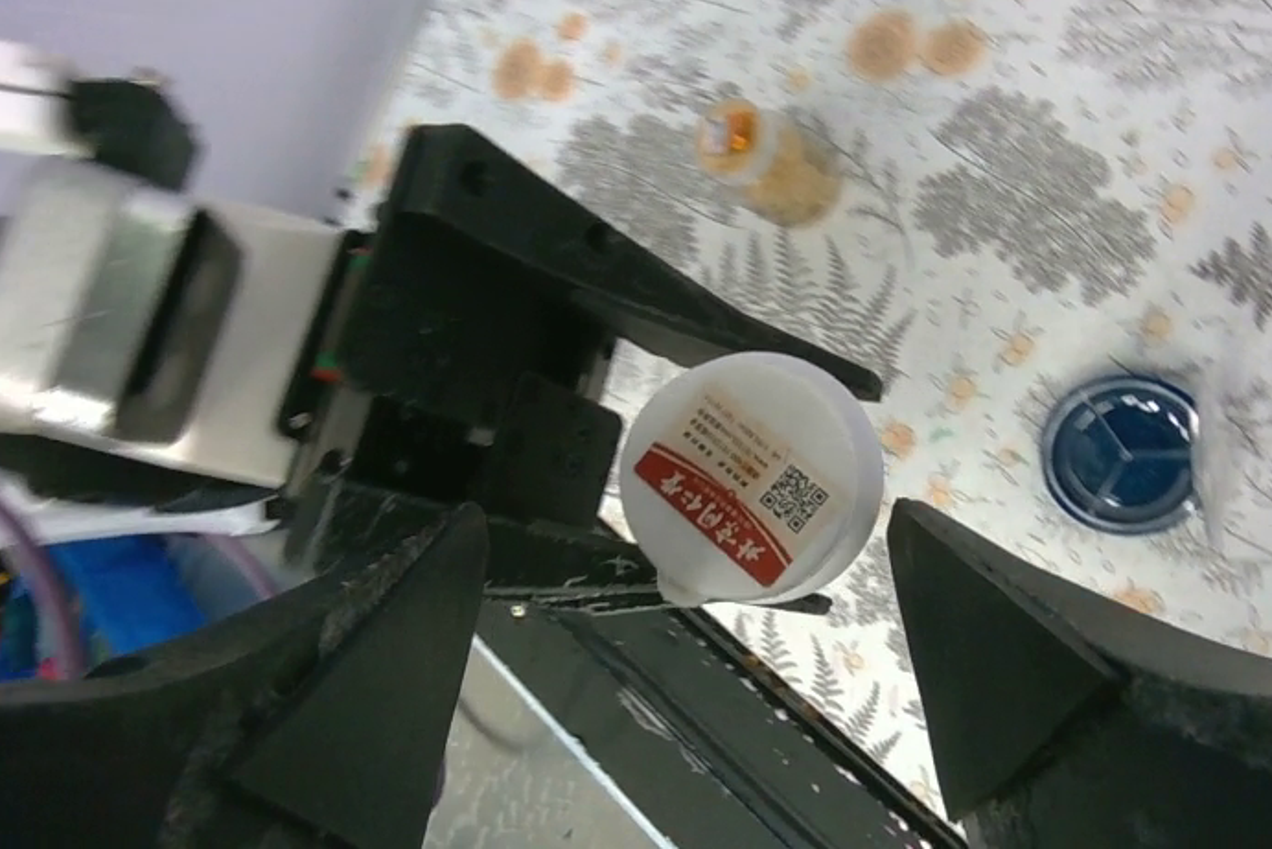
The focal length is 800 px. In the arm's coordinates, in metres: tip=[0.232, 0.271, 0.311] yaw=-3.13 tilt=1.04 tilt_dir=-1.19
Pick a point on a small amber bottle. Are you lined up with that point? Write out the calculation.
Small amber bottle: pixel (746, 146)
Spot straight below the gripper: (712, 511)
Error right in the picture: about -0.093 m, after correcting for the viewing angle (in raw pixels, the point is right of the landing spot)
Error up in the picture: about 0.162 m
Picture right, in the arm's axes = (cos(yaw), sin(yaw)) = (cos(-3.13), sin(-3.13)) = (-1.000, -0.012)
Picture up, in the arm's axes = (-sin(yaw), cos(yaw)) = (0.012, -1.000)
Move = error right * picture right + error up * picture up = -0.093 * (-1.000, -0.012) + 0.162 * (0.012, -1.000) = (0.095, -0.161) m
New position = tip + move = (0.232, 0.271) + (0.095, -0.161) = (0.327, 0.110) m
Length of the move = sqrt(0.095^2 + (-0.161)^2) = 0.187 m
Lined up (within 0.02 m)? 0.187 >= 0.02, so no
